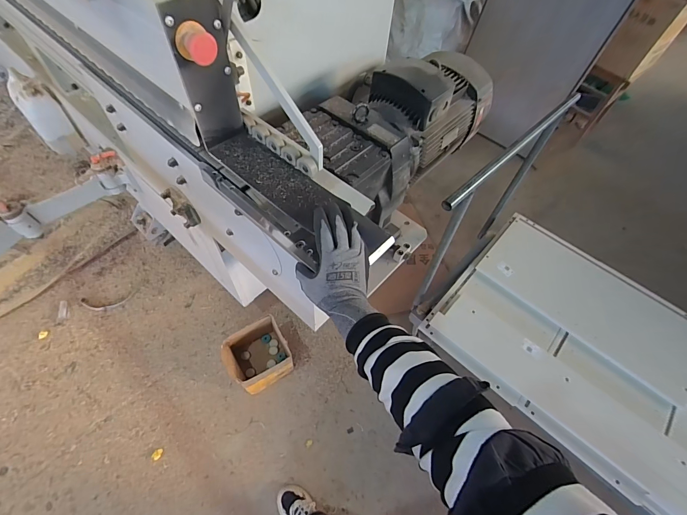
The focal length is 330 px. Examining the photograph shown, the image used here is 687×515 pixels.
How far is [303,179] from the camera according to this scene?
543 mm

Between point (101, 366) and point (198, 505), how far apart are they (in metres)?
0.64

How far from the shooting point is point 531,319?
1.06 m

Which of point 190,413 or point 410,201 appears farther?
point 410,201

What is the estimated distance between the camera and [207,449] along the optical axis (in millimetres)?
1138

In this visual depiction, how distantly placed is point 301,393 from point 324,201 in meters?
0.97

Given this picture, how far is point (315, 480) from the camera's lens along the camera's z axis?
111.7cm

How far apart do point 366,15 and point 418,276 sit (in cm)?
106.3

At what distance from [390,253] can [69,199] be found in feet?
3.65

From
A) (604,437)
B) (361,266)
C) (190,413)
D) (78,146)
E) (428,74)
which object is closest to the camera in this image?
(361,266)

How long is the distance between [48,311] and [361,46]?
5.146 feet

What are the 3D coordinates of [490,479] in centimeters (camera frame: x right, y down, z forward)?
(9.7, 14.6, 21.8)

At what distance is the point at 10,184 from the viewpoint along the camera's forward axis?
1721 millimetres

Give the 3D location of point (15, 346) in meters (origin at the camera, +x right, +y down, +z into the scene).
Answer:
(-1.262, 0.344, 1.276)

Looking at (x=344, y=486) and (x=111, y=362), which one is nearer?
(x=344, y=486)

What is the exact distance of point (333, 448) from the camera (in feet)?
3.85

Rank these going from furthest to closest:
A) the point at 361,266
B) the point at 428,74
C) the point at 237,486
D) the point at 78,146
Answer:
1. the point at 78,146
2. the point at 237,486
3. the point at 428,74
4. the point at 361,266

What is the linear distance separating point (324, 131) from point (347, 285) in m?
0.41

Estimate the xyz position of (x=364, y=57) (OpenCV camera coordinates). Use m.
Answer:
(0.060, -0.571, 0.946)

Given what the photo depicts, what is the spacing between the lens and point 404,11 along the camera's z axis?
2186 millimetres

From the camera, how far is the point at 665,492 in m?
0.92

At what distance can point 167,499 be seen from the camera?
1.05 metres

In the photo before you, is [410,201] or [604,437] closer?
[604,437]
